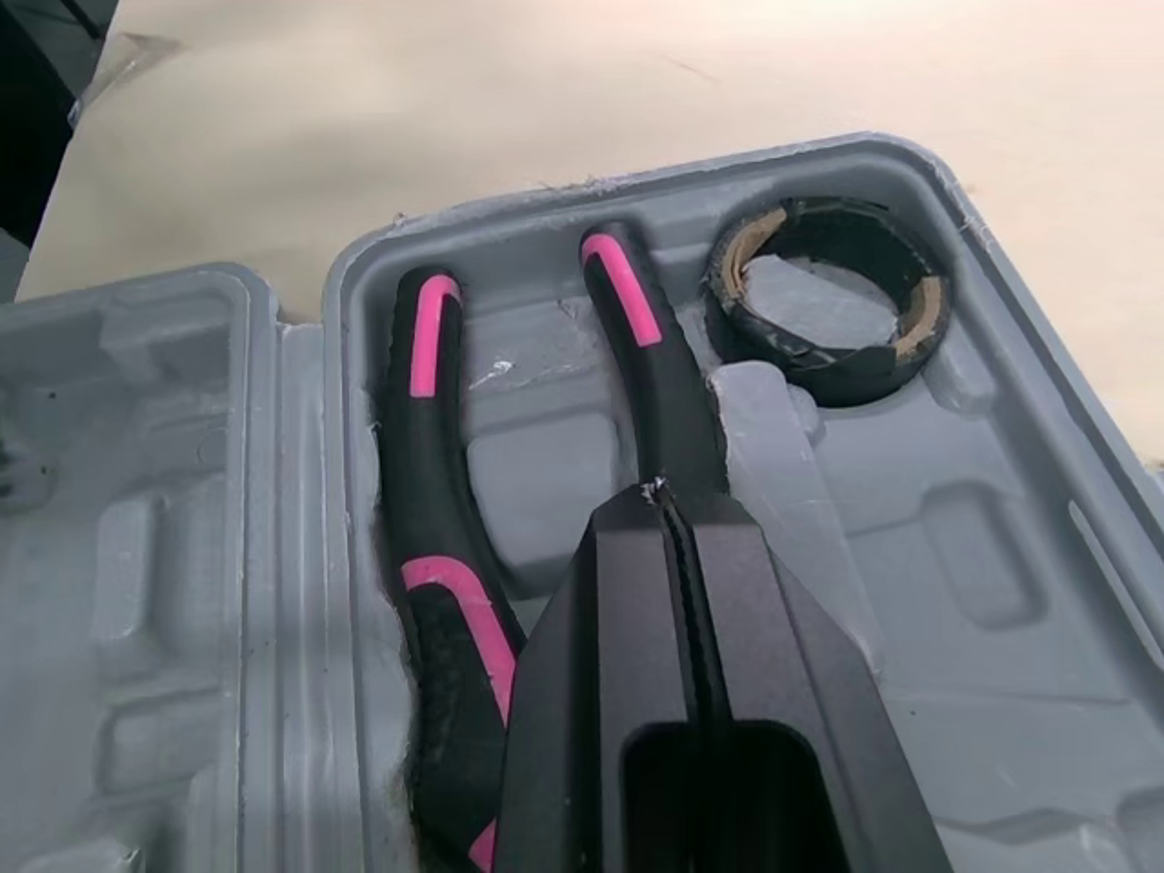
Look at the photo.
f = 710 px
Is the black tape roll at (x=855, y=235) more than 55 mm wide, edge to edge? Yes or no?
No

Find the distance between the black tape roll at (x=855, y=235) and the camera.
~13.7 cm

